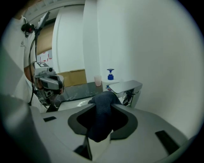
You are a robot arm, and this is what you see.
distance from camera to the flat chrome faucet at <126, 86>? I need it in millimetres. Digits only.
121
What distance separates the surface at <85, 52> from the camera? I need it in millimetres. Digits only.
537
depth of the surface at <117, 87>
I need it in millimetres. Digits only.
116
Say the depth of the surface at <144, 59>. I need it in millimetres. Digits only.
137
In terms of depth, which comes first from the camera: the surface at <128, 47> or the surface at <113, 36>?
surface at <128, 47>
Given the surface at <119, 79> and the surface at <90, 80>, return the one closer to the camera.
surface at <119, 79>
Give an estimate of the distance between the surface at <90, 80> and the flat chrome faucet at <126, 86>. I need it in millimetres. Digits only.
588
